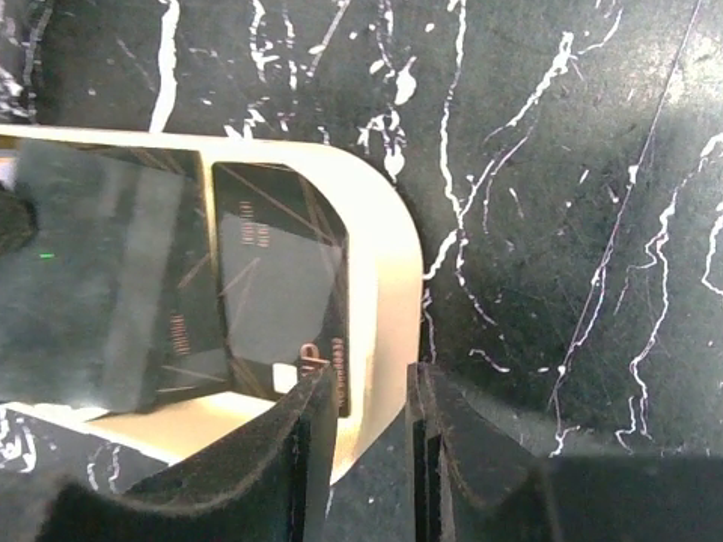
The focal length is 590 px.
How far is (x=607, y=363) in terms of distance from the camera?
6.44 inches

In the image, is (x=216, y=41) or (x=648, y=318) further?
(x=216, y=41)

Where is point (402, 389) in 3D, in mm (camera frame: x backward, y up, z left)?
(-174, -35, -12)

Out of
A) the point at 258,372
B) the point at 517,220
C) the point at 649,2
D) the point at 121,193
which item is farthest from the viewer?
the point at 258,372

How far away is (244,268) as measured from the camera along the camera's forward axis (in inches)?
7.90

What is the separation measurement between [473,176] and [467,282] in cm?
3.1

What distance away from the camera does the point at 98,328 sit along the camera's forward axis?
0.631 ft

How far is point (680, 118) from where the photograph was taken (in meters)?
0.145

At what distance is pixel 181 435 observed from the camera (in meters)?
0.195

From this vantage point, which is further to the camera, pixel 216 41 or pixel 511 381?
pixel 216 41

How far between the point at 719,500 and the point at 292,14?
188 millimetres

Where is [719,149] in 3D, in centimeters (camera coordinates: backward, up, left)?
(-14.2, 3.0, -8.9)

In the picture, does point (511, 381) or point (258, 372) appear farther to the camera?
point (258, 372)

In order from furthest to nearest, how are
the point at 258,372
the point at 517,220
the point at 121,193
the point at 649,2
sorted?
the point at 258,372 → the point at 121,193 → the point at 517,220 → the point at 649,2

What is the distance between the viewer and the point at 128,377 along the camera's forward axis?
19.7 centimetres

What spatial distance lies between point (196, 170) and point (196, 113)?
0.036 metres

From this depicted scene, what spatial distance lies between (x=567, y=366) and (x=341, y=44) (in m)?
0.118

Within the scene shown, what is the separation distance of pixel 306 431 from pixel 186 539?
5.3 cm

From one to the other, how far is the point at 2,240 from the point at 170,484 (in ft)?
0.453

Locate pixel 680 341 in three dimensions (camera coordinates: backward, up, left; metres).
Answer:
(-0.154, -0.019, -0.086)

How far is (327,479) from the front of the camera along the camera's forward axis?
0.125 m

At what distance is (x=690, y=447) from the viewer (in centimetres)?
15.7

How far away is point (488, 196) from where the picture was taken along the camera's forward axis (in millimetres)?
171
